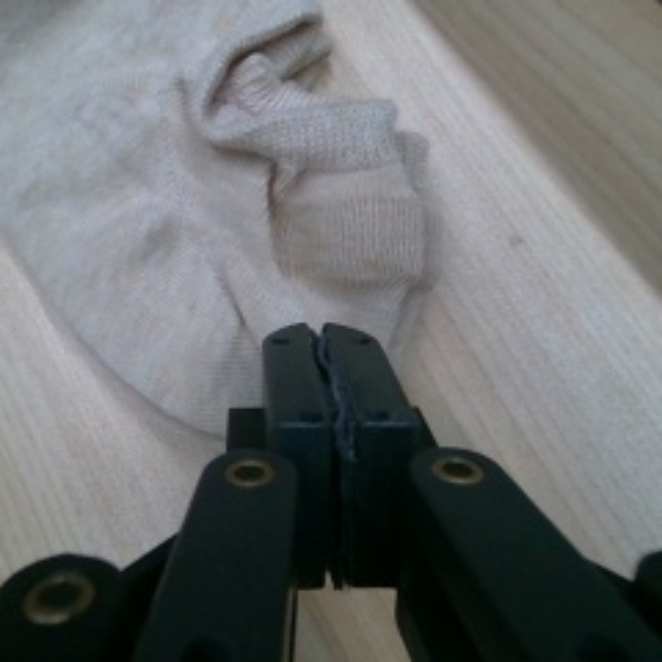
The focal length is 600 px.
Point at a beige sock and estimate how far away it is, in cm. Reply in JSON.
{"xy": [202, 191], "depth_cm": 12.1}
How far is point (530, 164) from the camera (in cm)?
13.1
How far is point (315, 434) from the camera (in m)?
0.067
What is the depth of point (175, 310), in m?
0.115
